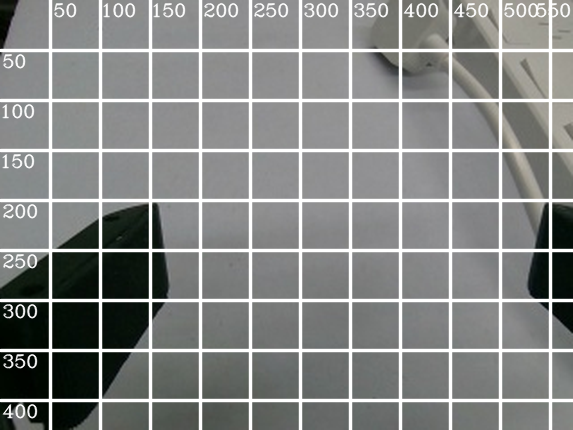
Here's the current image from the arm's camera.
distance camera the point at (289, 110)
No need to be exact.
7 in
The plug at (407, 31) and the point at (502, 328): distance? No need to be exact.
6 in
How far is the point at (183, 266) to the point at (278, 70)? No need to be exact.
4 in
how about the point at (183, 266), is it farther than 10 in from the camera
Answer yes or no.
no
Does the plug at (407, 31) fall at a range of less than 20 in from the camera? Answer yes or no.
yes
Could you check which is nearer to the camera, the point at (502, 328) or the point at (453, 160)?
the point at (502, 328)
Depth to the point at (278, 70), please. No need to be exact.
8 in
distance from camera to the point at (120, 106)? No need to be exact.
7 in
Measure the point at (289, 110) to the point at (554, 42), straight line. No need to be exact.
6 in
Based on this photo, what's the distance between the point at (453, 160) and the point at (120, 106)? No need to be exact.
6 in
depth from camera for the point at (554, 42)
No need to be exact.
8 in
